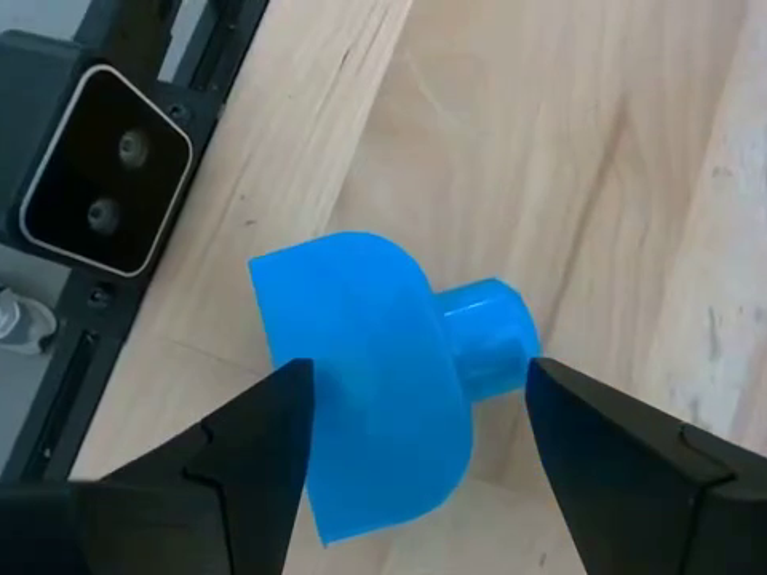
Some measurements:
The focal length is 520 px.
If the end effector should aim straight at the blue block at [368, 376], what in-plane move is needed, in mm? left by 11; up by 1
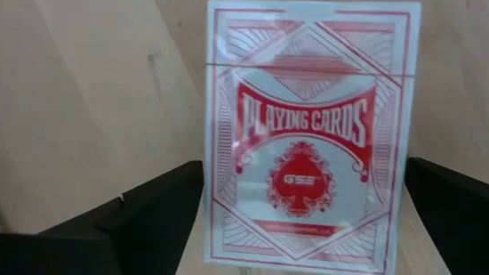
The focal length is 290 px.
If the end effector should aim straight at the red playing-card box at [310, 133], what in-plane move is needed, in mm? right by 1; up by 19
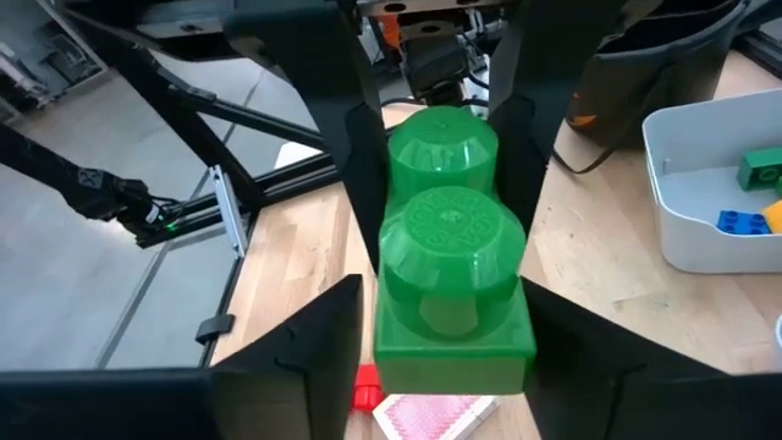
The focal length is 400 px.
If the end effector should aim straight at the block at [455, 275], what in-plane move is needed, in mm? right by 0; up by 23
